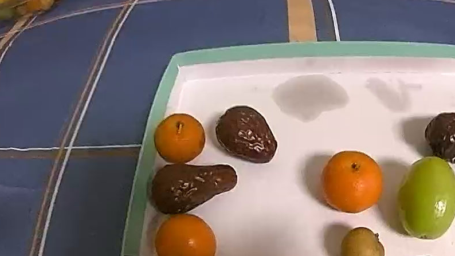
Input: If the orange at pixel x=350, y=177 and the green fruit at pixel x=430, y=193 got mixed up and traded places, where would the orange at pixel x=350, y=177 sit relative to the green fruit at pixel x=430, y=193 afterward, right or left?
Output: right
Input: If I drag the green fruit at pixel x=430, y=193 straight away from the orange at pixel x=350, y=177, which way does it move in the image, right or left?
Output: right
